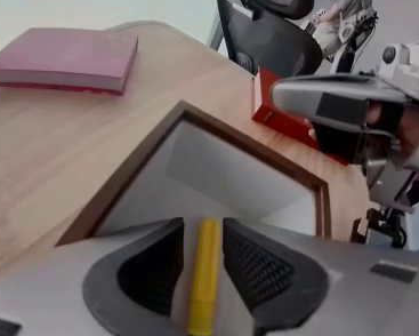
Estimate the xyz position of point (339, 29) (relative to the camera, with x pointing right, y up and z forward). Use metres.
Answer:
(1.221, 1.186, 1.038)

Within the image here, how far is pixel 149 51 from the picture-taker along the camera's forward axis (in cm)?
29.5

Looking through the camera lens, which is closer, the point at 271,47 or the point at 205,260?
the point at 205,260

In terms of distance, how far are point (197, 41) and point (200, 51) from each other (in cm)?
6.4

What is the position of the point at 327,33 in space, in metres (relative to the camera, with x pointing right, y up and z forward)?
(1.102, 1.143, 1.085)

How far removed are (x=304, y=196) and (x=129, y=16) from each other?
1025 mm

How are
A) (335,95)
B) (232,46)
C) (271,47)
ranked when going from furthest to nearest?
(232,46) → (271,47) → (335,95)

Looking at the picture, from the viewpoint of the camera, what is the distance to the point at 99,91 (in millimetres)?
198

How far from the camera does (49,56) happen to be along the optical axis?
6.24 inches

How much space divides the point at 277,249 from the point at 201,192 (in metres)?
0.120

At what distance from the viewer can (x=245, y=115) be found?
288 millimetres

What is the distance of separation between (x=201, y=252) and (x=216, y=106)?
21.6cm

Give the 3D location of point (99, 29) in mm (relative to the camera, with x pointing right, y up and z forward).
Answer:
(-510, 621, 543)

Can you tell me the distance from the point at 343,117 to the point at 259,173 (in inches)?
2.95

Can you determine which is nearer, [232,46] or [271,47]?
[271,47]

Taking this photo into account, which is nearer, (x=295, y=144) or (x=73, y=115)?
(x=73, y=115)

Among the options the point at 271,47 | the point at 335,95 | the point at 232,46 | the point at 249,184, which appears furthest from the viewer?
the point at 232,46

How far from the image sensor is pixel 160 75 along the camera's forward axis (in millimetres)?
263

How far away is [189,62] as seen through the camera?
318 millimetres

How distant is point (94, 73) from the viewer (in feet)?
0.568

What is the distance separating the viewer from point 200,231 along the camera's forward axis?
159 millimetres

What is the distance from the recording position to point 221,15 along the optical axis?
21.11 inches

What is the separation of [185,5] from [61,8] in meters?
0.800
